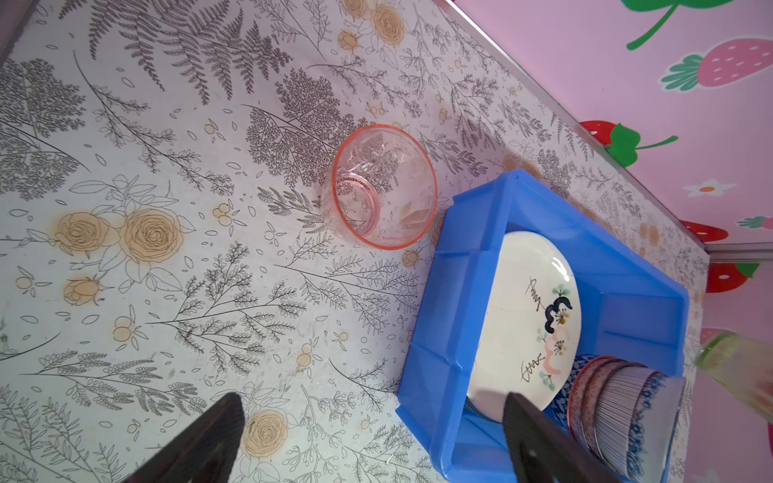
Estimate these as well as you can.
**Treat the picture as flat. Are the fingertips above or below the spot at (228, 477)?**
above

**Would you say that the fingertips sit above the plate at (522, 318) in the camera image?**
no

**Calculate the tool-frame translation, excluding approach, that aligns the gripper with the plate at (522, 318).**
18.1 cm to the right, then 12.5 cm down

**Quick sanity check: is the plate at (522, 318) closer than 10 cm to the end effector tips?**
no

